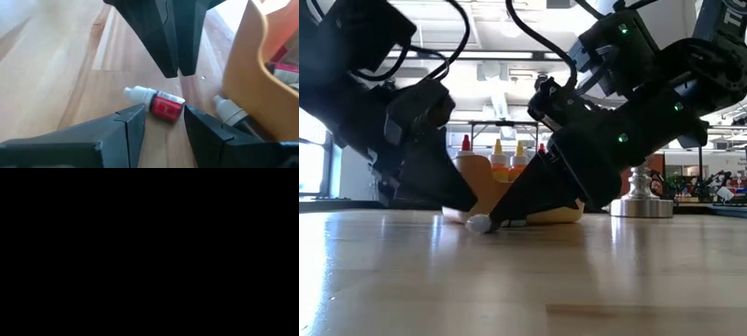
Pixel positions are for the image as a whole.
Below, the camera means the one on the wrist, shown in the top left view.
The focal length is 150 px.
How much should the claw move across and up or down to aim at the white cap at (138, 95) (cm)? left 2.1 centimeters, then up 0.5 centimeters
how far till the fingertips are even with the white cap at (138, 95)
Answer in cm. 1.4 centimeters
